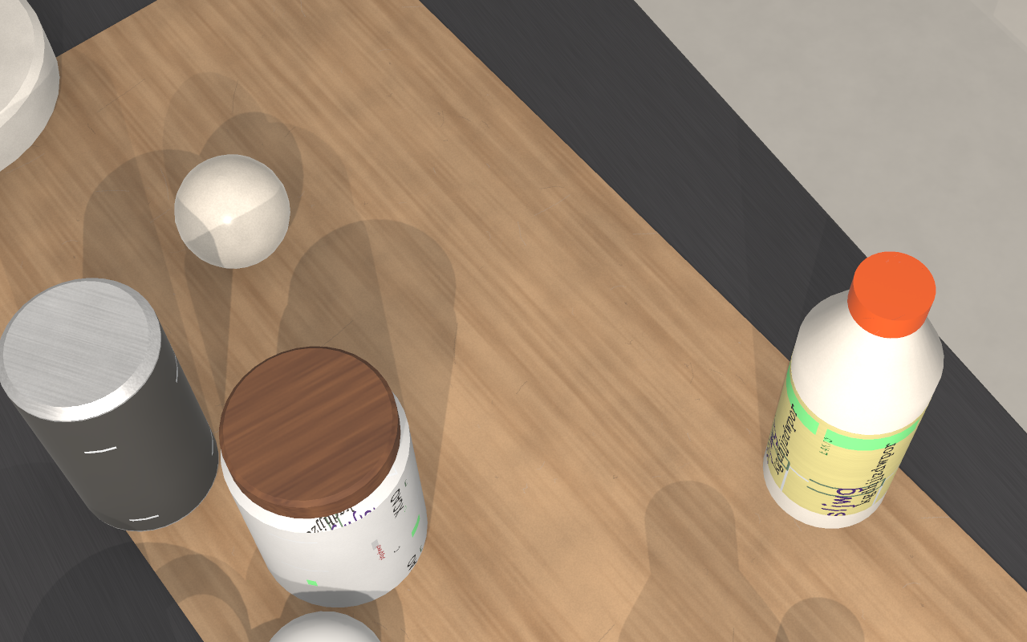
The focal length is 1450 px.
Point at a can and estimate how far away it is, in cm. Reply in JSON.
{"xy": [110, 402], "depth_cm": 57.0}
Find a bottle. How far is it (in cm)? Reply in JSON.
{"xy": [854, 393], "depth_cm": 56.0}
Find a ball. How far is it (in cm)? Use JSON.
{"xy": [232, 211], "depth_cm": 69.8}
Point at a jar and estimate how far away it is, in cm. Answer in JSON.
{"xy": [325, 475], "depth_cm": 55.9}
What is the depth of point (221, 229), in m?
0.70
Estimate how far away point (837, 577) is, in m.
0.65
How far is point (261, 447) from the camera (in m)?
0.57
